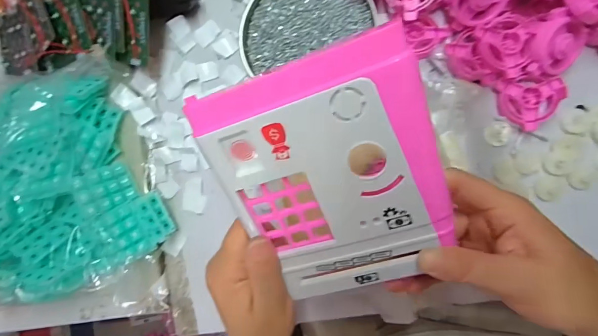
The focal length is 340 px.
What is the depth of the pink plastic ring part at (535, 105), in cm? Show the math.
Opposite edges: (495, 93), (567, 93)
True span ≈ 6.7 cm
Apparent span = 567 - 495 = 72 px
Distance from the camera = focal length * true span / apparent span = 340 * 6.7 / 72 = 31.6 cm
